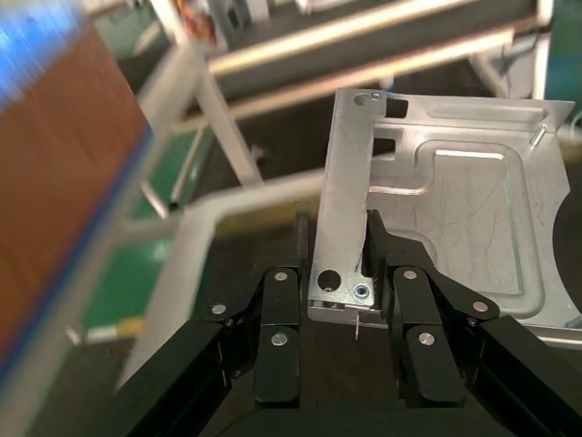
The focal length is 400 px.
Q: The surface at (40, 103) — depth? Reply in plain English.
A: Relative to the camera, the surface at (40, 103) sits at a depth of 17.3 centimeters.
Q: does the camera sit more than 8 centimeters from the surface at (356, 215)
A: yes
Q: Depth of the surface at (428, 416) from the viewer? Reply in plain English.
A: The depth of the surface at (428, 416) is 6.7 centimeters.
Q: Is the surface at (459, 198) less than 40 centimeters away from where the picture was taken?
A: yes
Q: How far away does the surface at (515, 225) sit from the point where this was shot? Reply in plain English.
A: The surface at (515, 225) appears at a camera distance of 17.5 centimeters.
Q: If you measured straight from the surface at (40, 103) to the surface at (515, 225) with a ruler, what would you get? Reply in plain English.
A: The straight-line distance between the surface at (40, 103) and the surface at (515, 225) is 21.5 centimeters.
